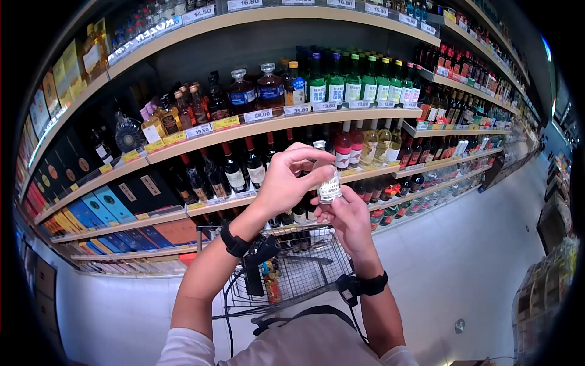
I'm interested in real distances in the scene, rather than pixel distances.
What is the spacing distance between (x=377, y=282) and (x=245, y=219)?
26.7cm

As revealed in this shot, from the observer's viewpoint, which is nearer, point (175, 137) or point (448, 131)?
point (175, 137)

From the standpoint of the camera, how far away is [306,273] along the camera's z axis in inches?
45.59

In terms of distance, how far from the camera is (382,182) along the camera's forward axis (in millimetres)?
1188

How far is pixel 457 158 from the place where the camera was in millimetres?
1158

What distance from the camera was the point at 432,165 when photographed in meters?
1.138

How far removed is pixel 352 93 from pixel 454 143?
3.474 ft

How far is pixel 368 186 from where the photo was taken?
118.7 cm

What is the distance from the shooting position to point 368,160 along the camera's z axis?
0.961 meters

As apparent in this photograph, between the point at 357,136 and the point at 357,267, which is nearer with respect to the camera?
the point at 357,267

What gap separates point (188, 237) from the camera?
3.556ft

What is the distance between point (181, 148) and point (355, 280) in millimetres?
673

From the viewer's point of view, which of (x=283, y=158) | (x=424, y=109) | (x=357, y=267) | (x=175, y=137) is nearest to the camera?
(x=283, y=158)

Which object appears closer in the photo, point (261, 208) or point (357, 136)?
point (261, 208)

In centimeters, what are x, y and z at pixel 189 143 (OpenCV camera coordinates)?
(-38.3, -16.8, 55.6)

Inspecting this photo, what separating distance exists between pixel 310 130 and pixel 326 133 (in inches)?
3.07

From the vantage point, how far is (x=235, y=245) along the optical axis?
27.8cm

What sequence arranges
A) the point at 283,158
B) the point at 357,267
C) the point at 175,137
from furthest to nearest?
the point at 175,137, the point at 357,267, the point at 283,158

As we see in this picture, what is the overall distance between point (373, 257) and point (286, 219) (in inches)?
36.20

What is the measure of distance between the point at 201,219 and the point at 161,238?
1.544 feet

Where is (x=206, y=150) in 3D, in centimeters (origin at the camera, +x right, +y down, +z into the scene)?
(-38.4, -17.0, 69.5)

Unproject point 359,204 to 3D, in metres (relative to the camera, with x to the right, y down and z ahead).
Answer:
(0.104, 0.023, 0.321)

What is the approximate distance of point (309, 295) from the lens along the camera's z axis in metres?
1.044
